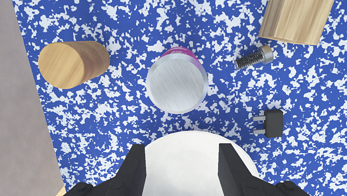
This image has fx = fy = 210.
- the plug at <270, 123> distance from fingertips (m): 0.224
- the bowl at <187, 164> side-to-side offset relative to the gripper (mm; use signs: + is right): +15
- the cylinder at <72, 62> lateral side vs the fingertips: left
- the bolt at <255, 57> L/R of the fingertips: right
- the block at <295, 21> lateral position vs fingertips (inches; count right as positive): +5.0
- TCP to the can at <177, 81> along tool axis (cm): 5.4
